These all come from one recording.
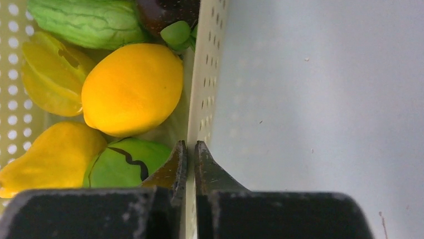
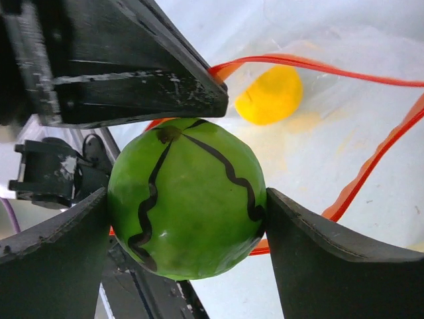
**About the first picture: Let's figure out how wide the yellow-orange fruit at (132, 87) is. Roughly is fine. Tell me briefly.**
roughly 0.08 meters

